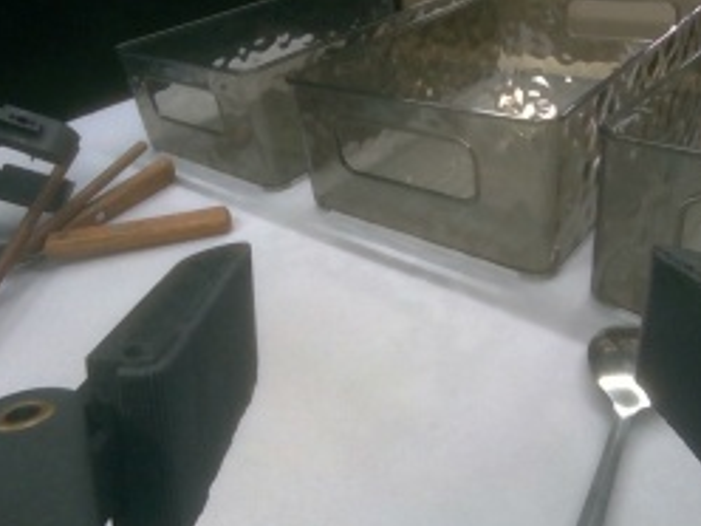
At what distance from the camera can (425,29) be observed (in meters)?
0.40

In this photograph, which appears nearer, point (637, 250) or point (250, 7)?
point (637, 250)

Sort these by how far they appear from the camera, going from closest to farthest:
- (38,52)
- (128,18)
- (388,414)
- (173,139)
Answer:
(388,414), (173,139), (38,52), (128,18)

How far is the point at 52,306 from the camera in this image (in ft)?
1.03

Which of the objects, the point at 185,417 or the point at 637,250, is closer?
the point at 185,417

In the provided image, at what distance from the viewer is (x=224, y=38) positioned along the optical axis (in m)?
0.49

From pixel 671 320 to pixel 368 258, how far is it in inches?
8.77

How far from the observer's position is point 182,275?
91 millimetres

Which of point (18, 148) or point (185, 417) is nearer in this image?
point (185, 417)

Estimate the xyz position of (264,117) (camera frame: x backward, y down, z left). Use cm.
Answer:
(-35.6, -8.4, 4.9)

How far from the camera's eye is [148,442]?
0.07 metres

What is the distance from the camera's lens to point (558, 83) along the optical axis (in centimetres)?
46.7

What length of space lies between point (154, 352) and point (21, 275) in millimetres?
313

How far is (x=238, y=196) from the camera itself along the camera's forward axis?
1.266 ft

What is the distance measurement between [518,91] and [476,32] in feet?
0.18

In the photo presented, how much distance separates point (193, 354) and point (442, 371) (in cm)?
17.2

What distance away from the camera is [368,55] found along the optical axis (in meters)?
0.36

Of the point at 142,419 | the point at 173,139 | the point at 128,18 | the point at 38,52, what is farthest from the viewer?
the point at 128,18

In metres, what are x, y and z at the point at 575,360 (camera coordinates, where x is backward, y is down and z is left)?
(-0.231, 0.037, -0.086)

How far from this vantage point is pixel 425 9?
418 mm

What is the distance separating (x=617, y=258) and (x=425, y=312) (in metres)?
0.08

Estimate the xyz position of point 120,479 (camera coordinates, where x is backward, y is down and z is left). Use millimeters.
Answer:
(-72, 24, 26)

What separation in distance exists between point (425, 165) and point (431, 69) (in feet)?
0.41
